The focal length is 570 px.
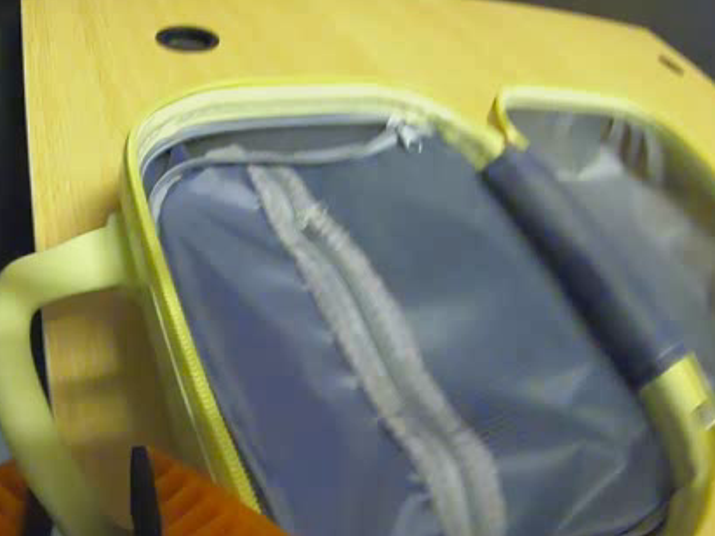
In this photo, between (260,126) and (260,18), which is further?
(260,18)

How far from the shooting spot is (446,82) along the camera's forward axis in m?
0.460

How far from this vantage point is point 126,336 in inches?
9.24

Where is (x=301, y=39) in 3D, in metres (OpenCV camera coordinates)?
(-0.033, -0.219, 0.443)

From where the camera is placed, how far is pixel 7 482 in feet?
0.347

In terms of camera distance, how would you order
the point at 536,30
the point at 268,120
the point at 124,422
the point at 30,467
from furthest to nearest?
the point at 536,30 > the point at 268,120 > the point at 124,422 > the point at 30,467

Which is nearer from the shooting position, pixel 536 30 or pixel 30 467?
pixel 30 467

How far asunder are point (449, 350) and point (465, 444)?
52 millimetres

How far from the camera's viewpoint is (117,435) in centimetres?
20.5

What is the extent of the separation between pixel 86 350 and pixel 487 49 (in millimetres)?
513

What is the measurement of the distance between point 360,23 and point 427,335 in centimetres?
38.0

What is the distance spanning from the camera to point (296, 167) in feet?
0.977

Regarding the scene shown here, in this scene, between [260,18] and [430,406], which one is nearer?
[430,406]

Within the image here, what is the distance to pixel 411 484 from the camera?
0.700ft

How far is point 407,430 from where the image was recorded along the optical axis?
229mm

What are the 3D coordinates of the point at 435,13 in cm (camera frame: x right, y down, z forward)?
(11.9, -31.5, 58.5)

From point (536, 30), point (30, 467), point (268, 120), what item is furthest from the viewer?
point (536, 30)

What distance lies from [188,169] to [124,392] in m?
0.126

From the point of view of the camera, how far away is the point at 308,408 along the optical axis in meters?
0.221

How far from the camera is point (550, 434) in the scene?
250 mm

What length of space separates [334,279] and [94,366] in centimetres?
12.0

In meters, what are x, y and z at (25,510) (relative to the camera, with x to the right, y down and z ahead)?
(-0.066, 0.064, 0.097)

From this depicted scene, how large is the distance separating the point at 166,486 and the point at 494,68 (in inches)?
20.25
